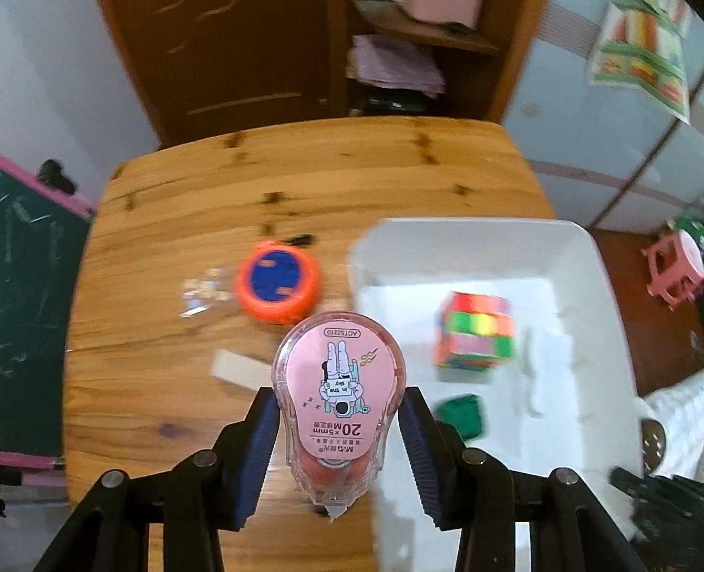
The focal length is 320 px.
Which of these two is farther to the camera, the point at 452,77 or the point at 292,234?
the point at 452,77

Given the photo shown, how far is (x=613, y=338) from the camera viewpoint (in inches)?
8.68

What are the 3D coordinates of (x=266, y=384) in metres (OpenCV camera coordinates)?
(-0.069, 0.078, 0.243)

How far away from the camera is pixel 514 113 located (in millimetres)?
695

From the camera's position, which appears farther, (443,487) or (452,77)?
(452,77)

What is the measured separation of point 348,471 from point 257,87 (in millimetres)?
1441

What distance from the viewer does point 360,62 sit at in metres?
0.847

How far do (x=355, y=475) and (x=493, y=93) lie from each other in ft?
2.767

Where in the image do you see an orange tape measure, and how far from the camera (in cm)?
(278,289), 27.8 cm

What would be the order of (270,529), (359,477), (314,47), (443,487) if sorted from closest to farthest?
(443,487) → (359,477) → (270,529) → (314,47)

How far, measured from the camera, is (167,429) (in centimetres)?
25.0

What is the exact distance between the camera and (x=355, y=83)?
117.0 cm

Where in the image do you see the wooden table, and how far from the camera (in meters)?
(168,225), 0.350 meters

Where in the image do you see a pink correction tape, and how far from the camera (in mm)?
(339,383), 105 mm

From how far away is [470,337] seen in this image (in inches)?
9.50

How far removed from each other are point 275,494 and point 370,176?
361 millimetres

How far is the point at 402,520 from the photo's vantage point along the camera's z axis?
221mm

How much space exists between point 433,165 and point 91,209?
64.6 cm

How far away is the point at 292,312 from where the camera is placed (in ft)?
0.905

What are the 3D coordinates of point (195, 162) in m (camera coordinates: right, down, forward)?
(-0.219, -0.182, 0.399)
